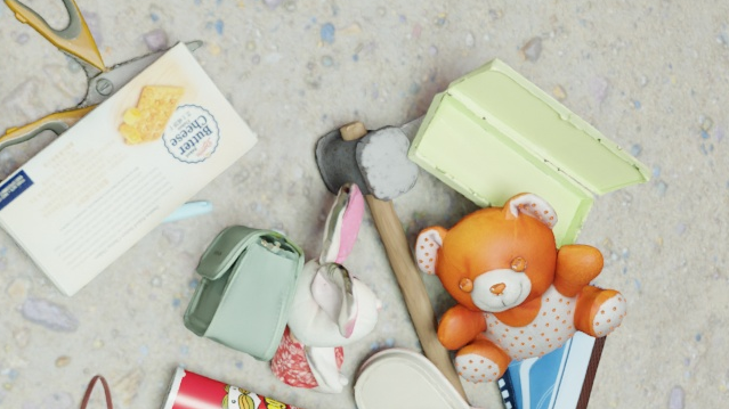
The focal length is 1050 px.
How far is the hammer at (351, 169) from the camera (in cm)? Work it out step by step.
Opposite edges: (331, 131), (463, 398)
Actual size across the line of sight ≈ 27.7 cm
Size in the image = √((463 − 331)² + (398 − 131)²) = 298 px
Depth = focal length × actual size / size in the image = 1050 × 27.7 / 298 = 97.6 cm
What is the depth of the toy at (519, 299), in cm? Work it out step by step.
Opposite edges: (436, 331), (603, 263)
Actual size across the line of sight ≈ 15.8 cm
Size in the image = √((603 − 436)² + (331 − 263)²) = 180 px
Depth = focal length × actual size / size in the image = 1050 × 15.8 / 180 = 92.2 cm
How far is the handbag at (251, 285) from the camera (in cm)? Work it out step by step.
Opposite edges: (268, 229), (234, 349)
Actual size across the line of sight ≈ 10.6 cm
Size in the image = √((268 − 234)² + (349 − 229)²) = 125 px
Depth = focal length × actual size / size in the image = 1050 × 10.6 / 125 = 89.0 cm
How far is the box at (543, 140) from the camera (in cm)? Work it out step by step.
Opposite edges: (436, 96), (591, 208)
Actual size across the line of sight ≈ 16.6 cm
Size in the image = √((591 − 436)² + (208 − 96)²) = 191 px
Depth = focal length × actual size / size in the image = 1050 × 16.6 / 191 = 91.3 cm
